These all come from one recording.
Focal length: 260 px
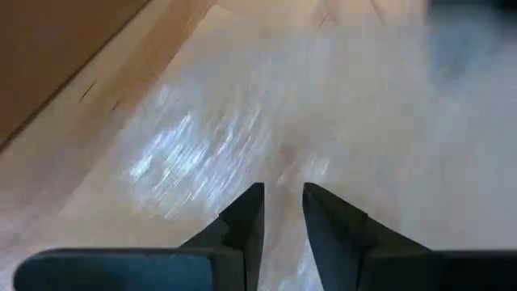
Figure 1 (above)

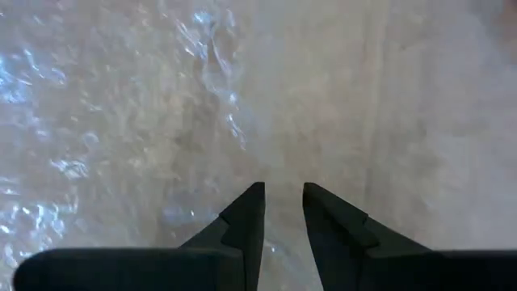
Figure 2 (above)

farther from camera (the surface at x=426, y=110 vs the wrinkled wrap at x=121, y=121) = surface at x=426, y=110
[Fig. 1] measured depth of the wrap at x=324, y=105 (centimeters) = 20.8
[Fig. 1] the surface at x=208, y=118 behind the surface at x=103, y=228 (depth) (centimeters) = 4.4
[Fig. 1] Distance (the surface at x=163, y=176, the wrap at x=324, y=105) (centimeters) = 13.2
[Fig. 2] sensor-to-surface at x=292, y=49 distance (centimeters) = 13.7
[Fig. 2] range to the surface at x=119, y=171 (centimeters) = 11.2
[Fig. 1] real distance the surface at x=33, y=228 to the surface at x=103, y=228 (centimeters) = 2.9
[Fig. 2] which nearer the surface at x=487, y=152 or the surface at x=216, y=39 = surface at x=216, y=39
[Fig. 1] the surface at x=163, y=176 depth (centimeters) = 14.6
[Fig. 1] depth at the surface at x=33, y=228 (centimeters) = 11.8
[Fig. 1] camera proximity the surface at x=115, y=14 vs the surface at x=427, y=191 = surface at x=115, y=14
